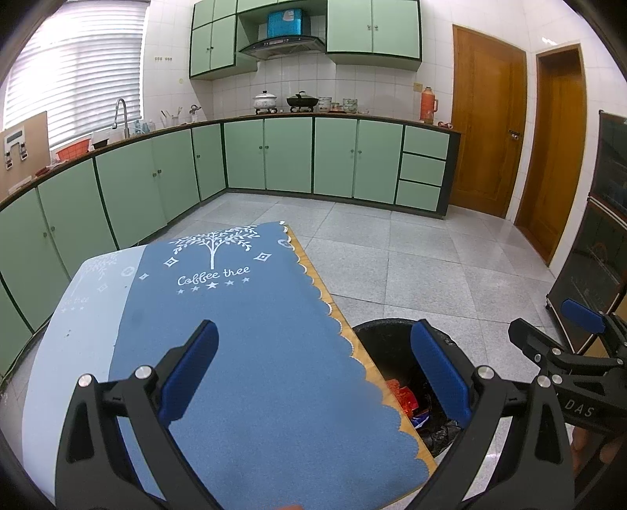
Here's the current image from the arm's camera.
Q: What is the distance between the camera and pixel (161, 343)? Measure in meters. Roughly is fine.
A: 0.26 meters.
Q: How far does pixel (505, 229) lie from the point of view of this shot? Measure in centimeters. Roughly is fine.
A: 189 centimeters.
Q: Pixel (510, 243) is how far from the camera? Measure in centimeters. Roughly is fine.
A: 163 centimeters.
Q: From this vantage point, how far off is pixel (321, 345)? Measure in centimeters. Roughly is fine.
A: 29 centimeters.
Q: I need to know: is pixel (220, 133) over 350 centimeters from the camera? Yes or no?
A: No.
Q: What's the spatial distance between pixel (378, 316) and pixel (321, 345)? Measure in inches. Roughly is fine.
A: 31 inches.
